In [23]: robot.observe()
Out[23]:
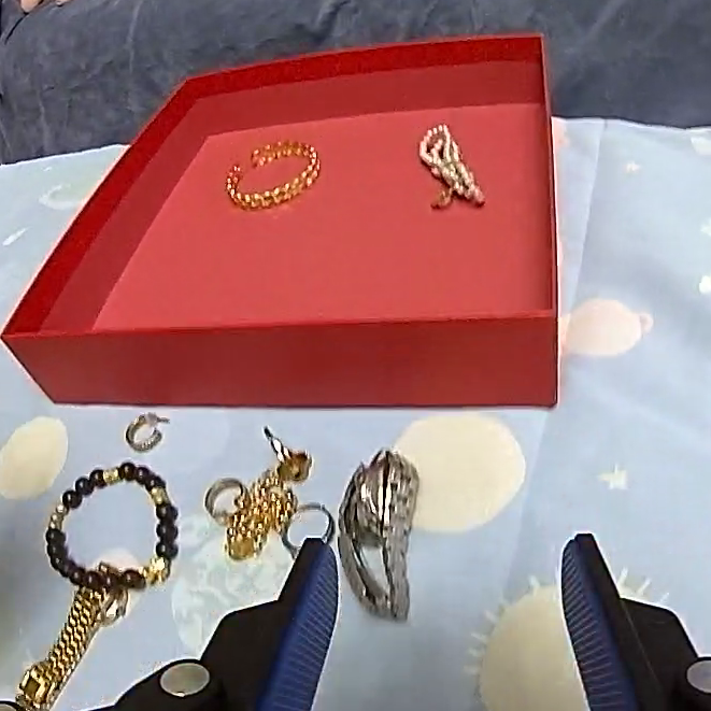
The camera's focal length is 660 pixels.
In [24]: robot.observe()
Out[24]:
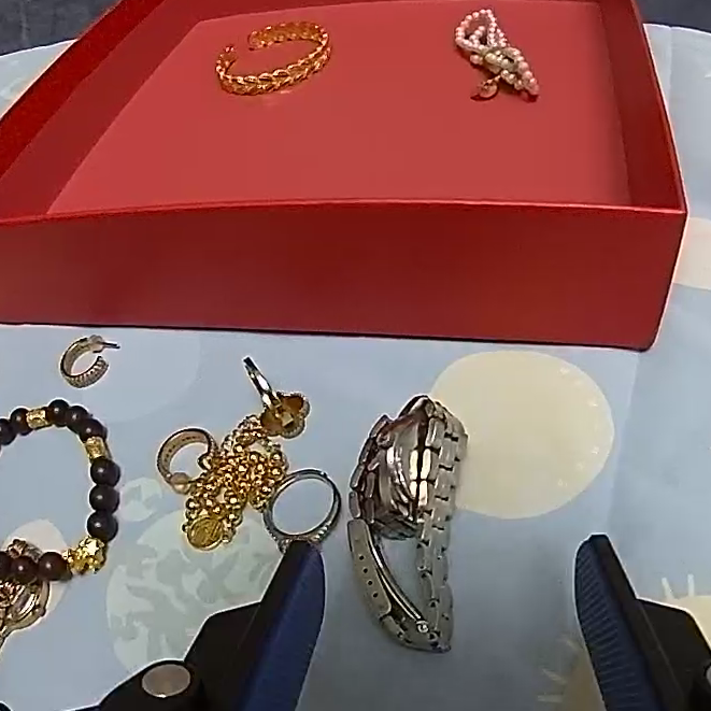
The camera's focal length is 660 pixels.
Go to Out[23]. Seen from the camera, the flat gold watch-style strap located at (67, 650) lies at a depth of 20.4 cm.
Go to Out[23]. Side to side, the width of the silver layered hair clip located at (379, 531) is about 2.4 cm.
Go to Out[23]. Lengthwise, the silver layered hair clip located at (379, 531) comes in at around 5.6 cm.
